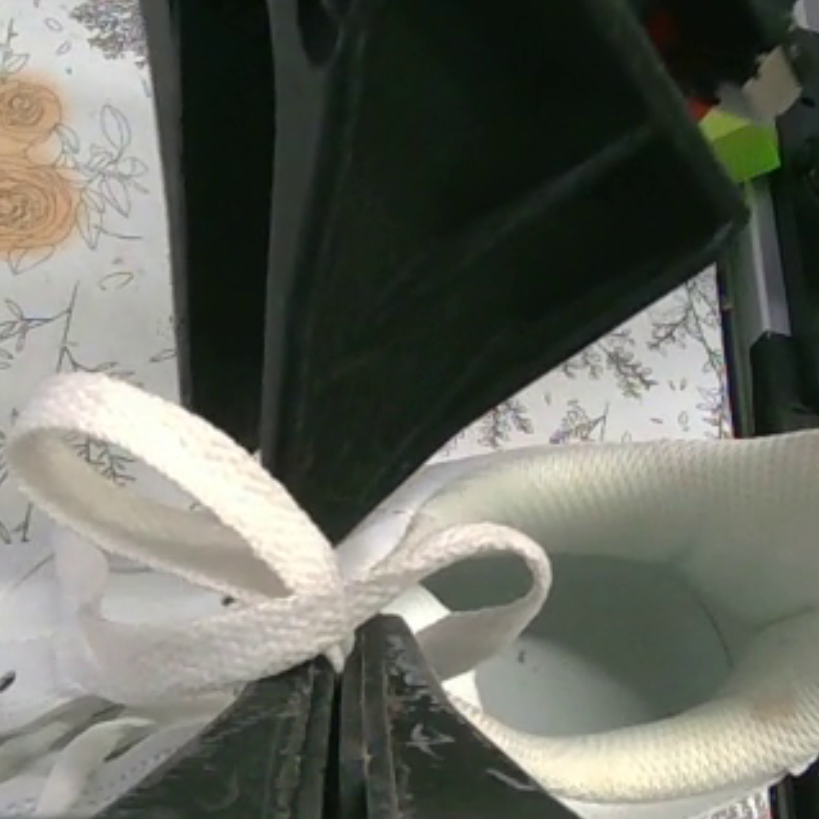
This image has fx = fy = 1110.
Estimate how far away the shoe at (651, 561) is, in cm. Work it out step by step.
Physical span ~ 7.0 cm
Endpoints: (562, 447), (808, 763)
Span in the image = sqrt((808 - 562)**2 + (763 - 447)**2) = 400 px
Depth = focal length * physical span / span in the image = 1110 * 7.0 / 400 = 19.4 cm
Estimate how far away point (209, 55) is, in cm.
14.9
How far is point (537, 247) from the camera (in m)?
0.141
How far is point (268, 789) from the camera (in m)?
0.084
